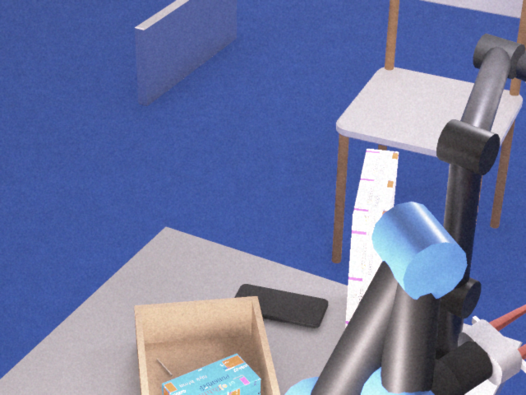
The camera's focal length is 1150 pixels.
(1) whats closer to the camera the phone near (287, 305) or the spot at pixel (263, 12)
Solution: The phone near (287, 305).
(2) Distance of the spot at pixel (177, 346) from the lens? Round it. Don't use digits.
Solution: One hundred eighty-eight centimetres.
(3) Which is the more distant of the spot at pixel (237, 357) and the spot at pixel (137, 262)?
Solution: The spot at pixel (137, 262).
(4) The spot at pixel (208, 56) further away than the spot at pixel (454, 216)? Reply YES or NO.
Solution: YES.
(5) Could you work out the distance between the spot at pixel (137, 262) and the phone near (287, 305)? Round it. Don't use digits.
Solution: Thirty centimetres.
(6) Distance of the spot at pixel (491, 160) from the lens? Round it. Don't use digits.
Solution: One hundred sixty-three centimetres.
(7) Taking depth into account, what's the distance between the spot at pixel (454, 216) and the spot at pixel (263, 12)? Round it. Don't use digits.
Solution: Three hundred thirty-five centimetres.
